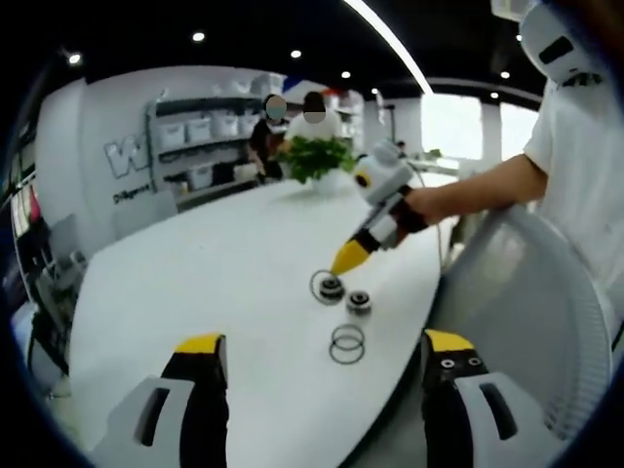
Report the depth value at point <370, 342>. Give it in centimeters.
24 cm
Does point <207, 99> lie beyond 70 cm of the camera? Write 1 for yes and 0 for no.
1
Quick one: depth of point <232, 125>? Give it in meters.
1.95 m
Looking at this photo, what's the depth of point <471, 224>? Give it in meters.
0.87 m
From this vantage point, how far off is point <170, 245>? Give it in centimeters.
57 cm
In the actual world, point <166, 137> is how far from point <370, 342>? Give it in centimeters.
226 cm
